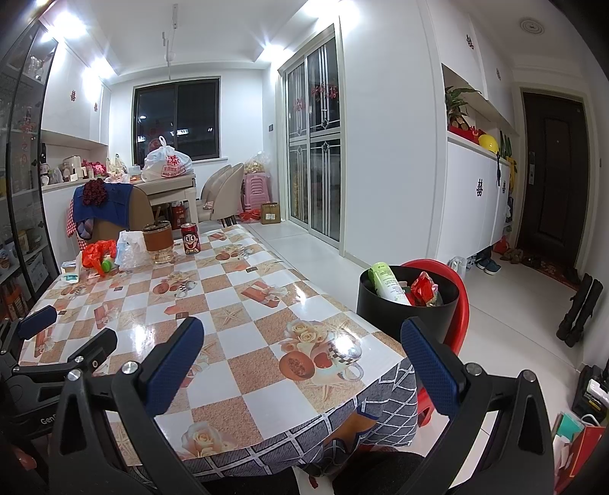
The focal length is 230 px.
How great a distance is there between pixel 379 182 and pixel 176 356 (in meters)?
1.541

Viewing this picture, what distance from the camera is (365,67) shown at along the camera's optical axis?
1.209 m

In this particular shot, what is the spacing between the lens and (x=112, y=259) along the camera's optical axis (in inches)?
20.99

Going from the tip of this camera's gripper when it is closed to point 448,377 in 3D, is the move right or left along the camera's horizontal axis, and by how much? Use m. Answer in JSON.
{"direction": "right", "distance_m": 0.049}

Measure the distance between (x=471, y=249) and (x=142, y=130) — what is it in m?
4.145

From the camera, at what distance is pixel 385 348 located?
27.2 cm

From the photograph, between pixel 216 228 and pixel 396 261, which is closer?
pixel 396 261

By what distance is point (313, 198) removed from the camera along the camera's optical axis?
2440 millimetres

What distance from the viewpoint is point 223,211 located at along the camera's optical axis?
1.837m

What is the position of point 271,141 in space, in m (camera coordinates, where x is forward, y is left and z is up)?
(3.046, 0.416, 1.549)

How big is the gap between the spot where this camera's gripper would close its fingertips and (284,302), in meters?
0.277

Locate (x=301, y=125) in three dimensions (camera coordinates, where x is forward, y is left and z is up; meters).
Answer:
(2.368, -0.002, 1.404)

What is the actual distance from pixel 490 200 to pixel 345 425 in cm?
189.4

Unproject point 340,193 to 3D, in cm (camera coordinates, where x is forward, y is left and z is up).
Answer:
(183.8, -31.7, 46.5)

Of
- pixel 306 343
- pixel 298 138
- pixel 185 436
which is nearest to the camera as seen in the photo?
pixel 185 436

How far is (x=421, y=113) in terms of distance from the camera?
0.987 meters

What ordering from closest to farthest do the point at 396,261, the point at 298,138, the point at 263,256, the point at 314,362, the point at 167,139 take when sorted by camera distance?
1. the point at 314,362
2. the point at 263,256
3. the point at 396,261
4. the point at 298,138
5. the point at 167,139

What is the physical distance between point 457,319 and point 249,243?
0.598 m

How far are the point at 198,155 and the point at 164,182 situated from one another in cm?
207.1

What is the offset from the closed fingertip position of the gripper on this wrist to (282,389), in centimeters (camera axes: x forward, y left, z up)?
(10.3, 2.2, -12.0)

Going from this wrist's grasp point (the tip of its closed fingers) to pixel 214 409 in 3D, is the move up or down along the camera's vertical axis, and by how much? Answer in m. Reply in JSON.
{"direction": "down", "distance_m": 0.137}

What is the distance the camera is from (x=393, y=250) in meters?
1.449

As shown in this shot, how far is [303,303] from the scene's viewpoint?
390mm

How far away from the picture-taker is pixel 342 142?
5.432 ft

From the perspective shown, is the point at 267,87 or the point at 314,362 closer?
the point at 314,362

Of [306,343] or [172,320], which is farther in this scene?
[172,320]

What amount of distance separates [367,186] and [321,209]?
0.831m
